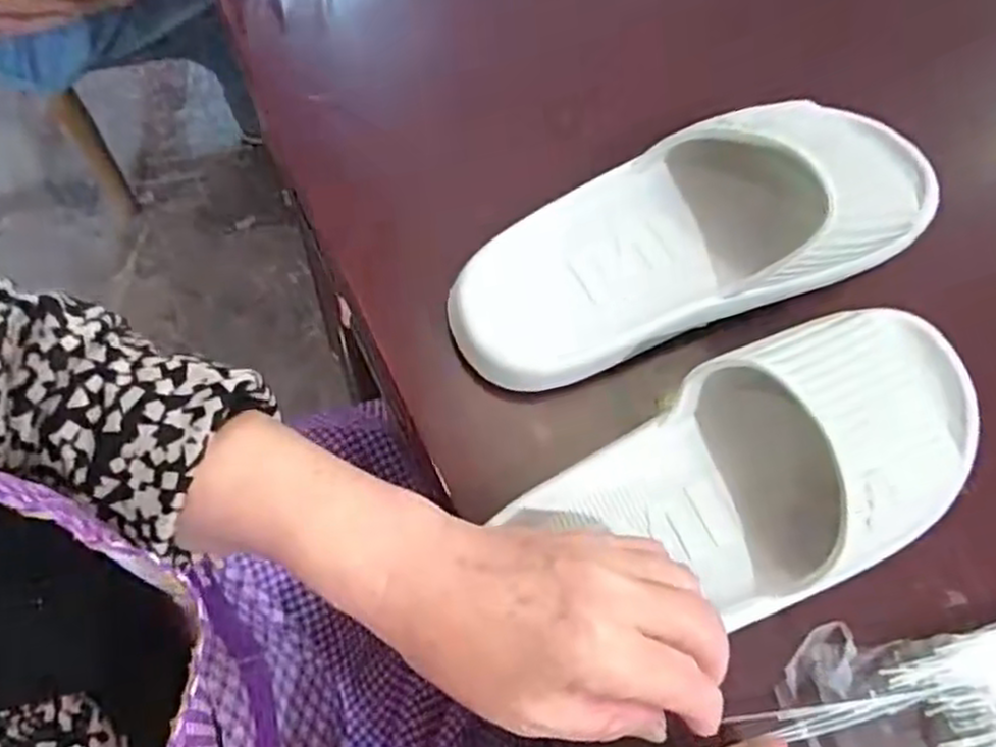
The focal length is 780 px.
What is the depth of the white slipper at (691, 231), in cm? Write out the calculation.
Edges: (450, 334), (923, 154)
Real size across the view ≈ 25.8 cm
Apparent size = √((923 − 450)² + (334 − 154)²) = 506 px
Depth = focal length × real size ÷ apparent size = 780 × 25.8 ÷ 506 = 39.8 cm
